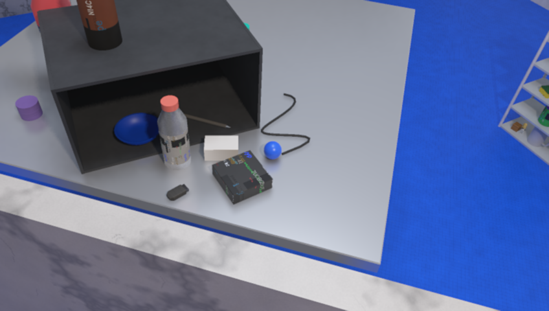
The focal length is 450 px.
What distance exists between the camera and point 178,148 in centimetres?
84.4

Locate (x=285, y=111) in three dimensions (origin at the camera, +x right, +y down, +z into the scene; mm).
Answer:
(25, -99, 1018)

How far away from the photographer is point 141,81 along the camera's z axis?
3.492 ft

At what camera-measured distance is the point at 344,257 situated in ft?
2.539

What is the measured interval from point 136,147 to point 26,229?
704 millimetres

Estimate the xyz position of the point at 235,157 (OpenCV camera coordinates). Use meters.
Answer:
(-0.074, 0.004, 0.876)

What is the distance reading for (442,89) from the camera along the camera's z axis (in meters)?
2.671

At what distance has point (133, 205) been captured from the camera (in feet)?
2.778

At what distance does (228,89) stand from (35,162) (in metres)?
0.433

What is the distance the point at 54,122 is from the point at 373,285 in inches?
36.24

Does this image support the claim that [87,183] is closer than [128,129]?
Yes

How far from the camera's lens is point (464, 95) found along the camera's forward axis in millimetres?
2637

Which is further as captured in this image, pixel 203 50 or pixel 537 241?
pixel 537 241

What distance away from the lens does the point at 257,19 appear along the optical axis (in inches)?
51.49

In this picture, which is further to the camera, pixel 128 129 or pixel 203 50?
pixel 128 129

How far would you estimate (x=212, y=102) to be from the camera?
102.4 centimetres

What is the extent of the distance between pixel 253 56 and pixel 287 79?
24.2cm

